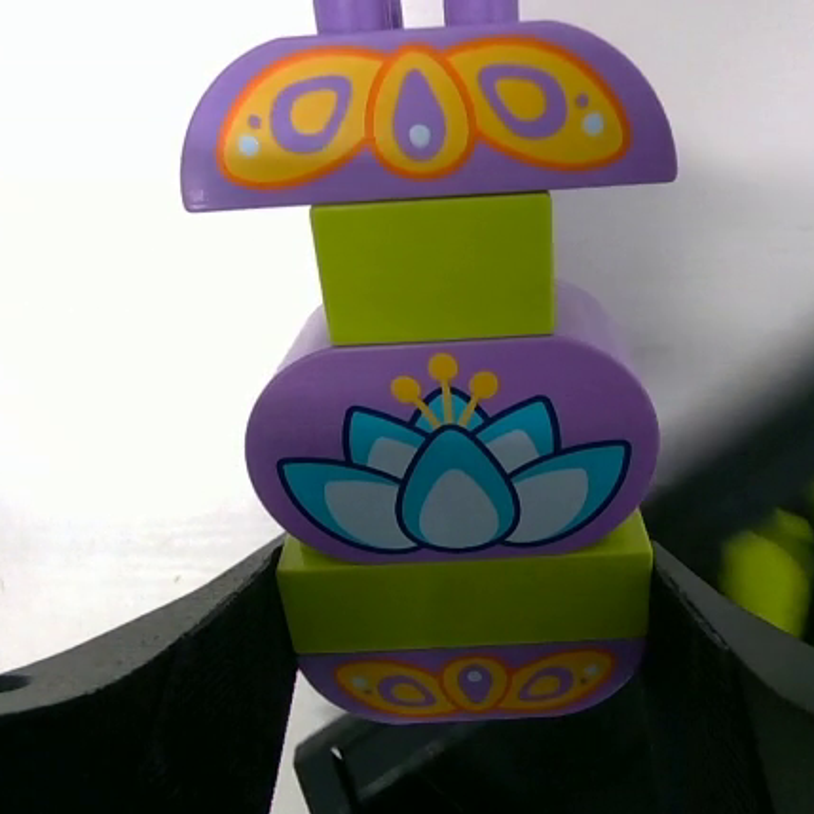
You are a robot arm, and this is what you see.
<question>If the picture were flipped upside down, would the yellow-green lego at 583,596 be below the block at 431,270?</question>
<answer>no</answer>
<question>If a reach ended at the block at 431,270 instead of the yellow-green lego at 583,596, which way must the arm go to fix it, right or left?</question>
<answer>right</answer>
<question>A vertical line sweeps across the photo from right to left. Which does it reach last, the block at 431,270 or the yellow-green lego at 583,596?</question>
<answer>the block</answer>
<question>Ranking the objects by how close they appear to the image's bottom edge, closest first, does the yellow-green lego at 583,596 rank above the block at 431,270?</question>
<answer>yes</answer>
